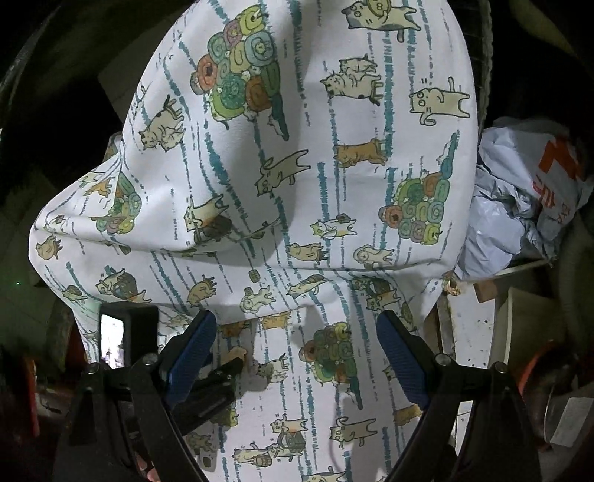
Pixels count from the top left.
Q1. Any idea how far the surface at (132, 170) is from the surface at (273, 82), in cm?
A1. 12.9

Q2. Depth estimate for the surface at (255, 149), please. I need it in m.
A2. 0.137

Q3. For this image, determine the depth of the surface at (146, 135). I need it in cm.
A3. 12.7

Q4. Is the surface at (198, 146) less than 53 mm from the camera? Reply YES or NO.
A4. NO

